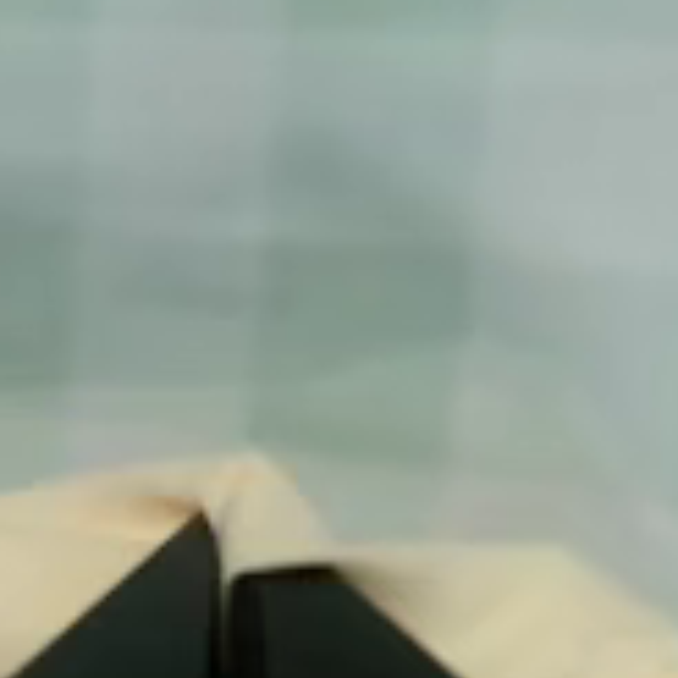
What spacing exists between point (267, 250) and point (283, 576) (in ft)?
0.293

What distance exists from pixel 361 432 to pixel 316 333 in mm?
20

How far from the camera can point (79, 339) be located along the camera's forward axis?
0.252 meters

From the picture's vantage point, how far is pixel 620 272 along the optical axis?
22.6 centimetres

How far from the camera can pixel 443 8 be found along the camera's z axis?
0.750 ft

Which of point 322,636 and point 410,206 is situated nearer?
point 322,636

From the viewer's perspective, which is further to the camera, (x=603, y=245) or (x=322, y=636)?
(x=603, y=245)

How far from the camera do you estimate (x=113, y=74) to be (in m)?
0.244

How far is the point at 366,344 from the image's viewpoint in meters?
0.238

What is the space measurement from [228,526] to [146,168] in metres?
0.086

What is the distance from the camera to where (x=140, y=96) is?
24.3 cm

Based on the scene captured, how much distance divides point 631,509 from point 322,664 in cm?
10.4

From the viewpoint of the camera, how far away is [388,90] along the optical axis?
0.762ft

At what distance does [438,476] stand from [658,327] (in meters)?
0.047

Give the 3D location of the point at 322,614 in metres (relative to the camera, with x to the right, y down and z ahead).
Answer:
(-0.002, 0.033, 0.153)

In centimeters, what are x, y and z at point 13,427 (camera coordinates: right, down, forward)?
(-6.7, 1.8, 25.7)

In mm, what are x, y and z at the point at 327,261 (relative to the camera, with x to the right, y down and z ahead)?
(-2, -15, 238)

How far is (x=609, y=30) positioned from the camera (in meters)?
0.223

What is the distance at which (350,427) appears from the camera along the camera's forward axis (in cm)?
24.1

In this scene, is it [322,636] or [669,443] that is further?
[669,443]

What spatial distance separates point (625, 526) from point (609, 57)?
0.269 feet
